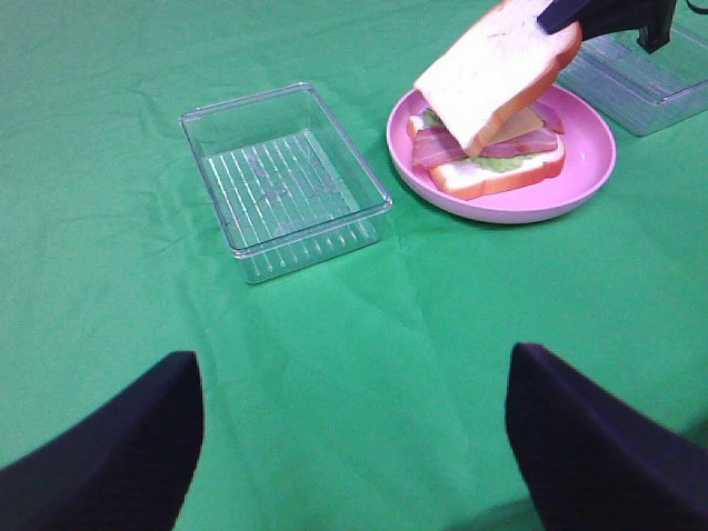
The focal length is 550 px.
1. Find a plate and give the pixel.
(504, 213)
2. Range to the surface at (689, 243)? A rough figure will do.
Its depth is about 47 centimeters.
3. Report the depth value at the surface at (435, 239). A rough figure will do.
47 centimeters or so.
